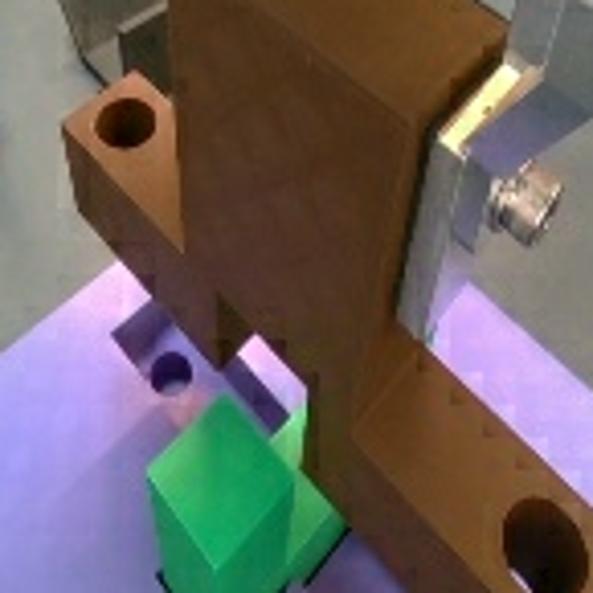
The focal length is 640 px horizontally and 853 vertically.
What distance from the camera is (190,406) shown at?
27.2cm

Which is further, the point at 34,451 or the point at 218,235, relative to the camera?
the point at 34,451

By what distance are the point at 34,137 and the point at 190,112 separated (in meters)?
0.29

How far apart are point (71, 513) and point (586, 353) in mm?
267

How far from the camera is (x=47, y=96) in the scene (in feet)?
1.39

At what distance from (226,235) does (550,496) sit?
0.09 metres

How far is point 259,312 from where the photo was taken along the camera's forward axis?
0.542ft

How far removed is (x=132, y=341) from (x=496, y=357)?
15.6cm

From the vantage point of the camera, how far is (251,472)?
0.18 metres

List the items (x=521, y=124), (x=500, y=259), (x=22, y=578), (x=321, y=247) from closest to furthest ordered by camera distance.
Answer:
(x=521, y=124)
(x=321, y=247)
(x=22, y=578)
(x=500, y=259)

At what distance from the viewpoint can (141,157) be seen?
20.3cm

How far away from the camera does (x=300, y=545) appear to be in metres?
0.21

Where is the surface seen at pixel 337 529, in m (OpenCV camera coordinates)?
(0.015, 0.065, 0.239)

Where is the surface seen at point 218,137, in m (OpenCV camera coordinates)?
(-0.018, -0.027, 0.146)

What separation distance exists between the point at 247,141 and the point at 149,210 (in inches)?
2.56

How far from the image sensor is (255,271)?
0.16 m

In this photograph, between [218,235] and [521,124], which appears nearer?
[521,124]

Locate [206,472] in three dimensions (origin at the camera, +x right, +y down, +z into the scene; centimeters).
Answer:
(-2.5, 3.6, 17.6)

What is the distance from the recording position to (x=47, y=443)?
237mm

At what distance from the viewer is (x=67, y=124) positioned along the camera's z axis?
0.21m

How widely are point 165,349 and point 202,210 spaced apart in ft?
0.43

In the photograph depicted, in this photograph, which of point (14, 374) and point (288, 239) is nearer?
point (288, 239)

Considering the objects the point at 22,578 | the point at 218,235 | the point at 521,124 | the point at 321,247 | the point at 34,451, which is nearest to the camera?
the point at 521,124
